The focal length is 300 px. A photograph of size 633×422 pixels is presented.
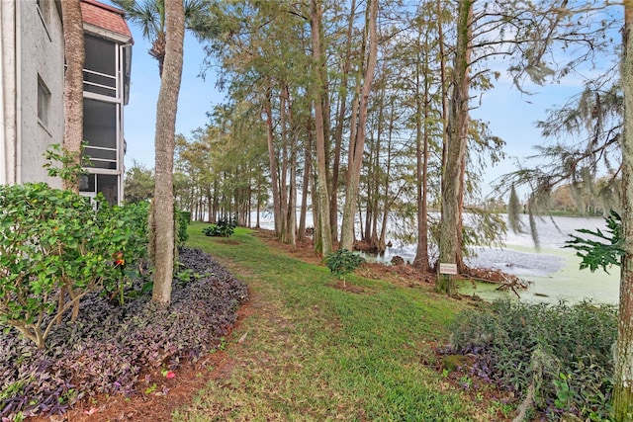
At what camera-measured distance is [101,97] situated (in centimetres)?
1206

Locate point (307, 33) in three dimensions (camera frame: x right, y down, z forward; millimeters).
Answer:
(-308, -5845, 9852)

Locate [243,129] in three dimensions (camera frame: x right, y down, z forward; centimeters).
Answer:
(-301, -336, 1241)

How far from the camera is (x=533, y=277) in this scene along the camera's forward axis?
10359mm

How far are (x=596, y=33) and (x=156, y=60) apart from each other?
1184 cm

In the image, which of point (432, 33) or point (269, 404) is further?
point (432, 33)

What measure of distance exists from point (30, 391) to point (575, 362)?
437 cm

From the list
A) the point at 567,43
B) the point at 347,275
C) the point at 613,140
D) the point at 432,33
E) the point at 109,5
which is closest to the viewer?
the point at 613,140

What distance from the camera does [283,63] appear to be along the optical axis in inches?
310

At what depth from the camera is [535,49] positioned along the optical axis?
3100mm

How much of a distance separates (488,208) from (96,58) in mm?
15090

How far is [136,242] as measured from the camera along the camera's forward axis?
315 cm

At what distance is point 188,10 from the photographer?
10.8 metres

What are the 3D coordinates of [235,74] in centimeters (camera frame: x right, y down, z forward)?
(-272, -461, 1012)

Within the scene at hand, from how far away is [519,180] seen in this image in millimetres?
2896

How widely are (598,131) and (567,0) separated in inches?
46.0

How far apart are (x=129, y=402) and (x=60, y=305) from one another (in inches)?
43.7

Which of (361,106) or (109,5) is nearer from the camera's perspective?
(361,106)

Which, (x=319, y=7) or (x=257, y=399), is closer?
(x=257, y=399)

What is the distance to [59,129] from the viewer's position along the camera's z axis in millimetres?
7496

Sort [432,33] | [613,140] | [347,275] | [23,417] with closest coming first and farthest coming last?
[23,417], [613,140], [347,275], [432,33]

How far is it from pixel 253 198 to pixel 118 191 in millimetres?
14958

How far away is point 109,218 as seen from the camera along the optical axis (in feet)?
9.39
